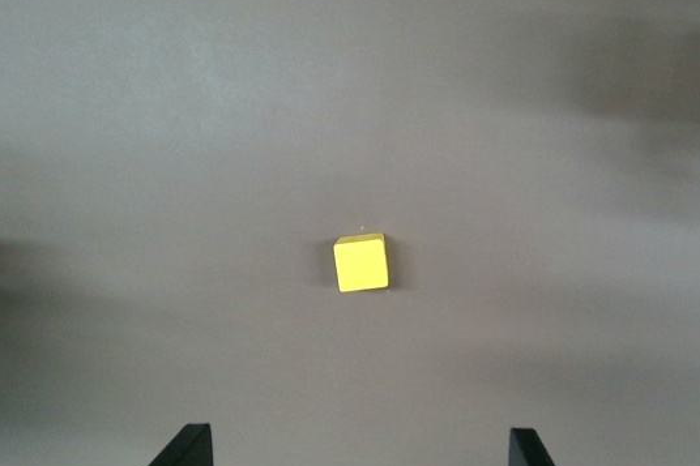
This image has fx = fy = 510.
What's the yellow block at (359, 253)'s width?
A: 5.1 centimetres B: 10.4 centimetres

A

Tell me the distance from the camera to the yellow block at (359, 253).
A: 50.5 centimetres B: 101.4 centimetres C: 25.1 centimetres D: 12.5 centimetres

A

